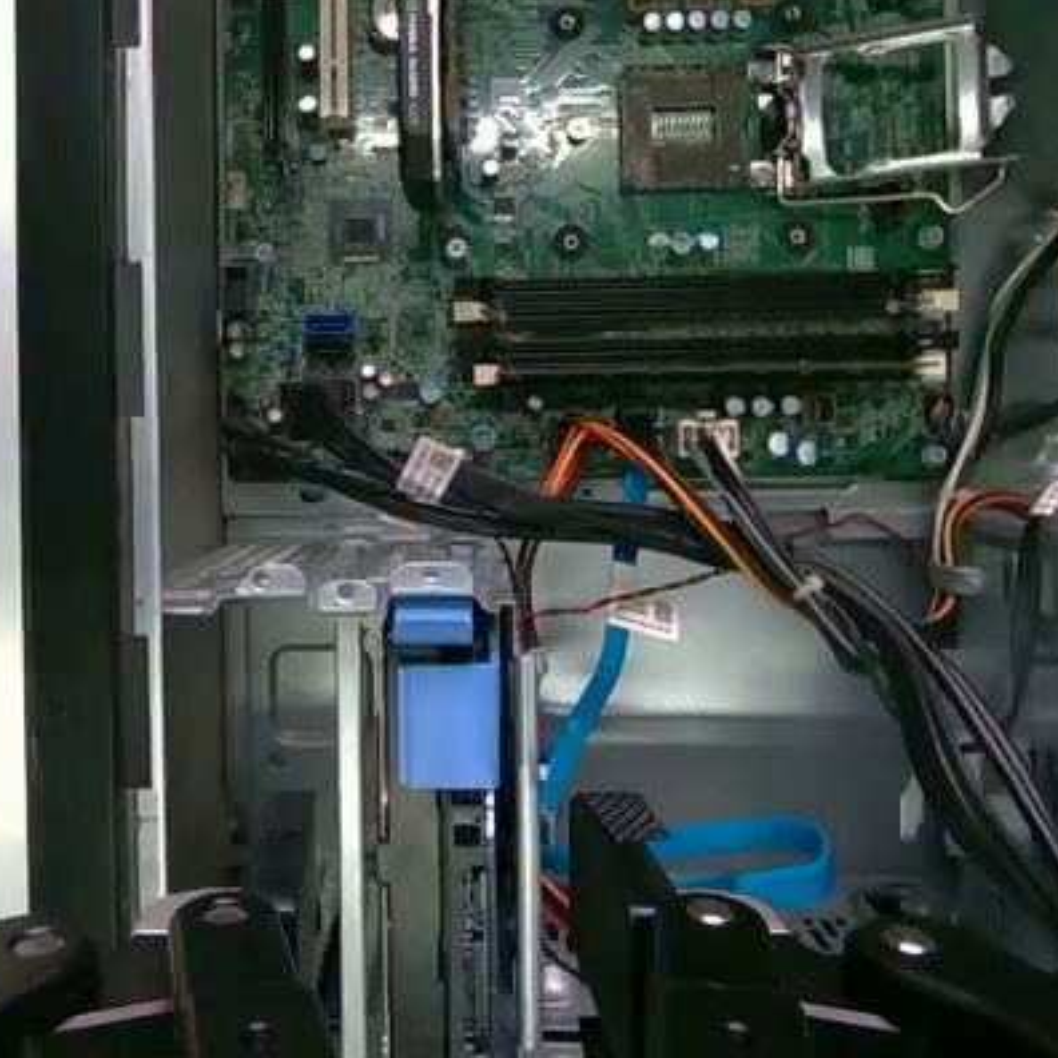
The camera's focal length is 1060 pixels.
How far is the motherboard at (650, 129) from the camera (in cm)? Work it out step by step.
Real span: about 24.6 cm
Endpoints: (225, 129), (984, 129)
Span in the image = 984 - 225 = 759 px
Depth = focal length * real span / span in the image = 1060 * 24.6 / 759 = 34.4 cm
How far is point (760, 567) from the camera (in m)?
0.303
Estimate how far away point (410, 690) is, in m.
0.224
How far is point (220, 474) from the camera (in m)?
0.365
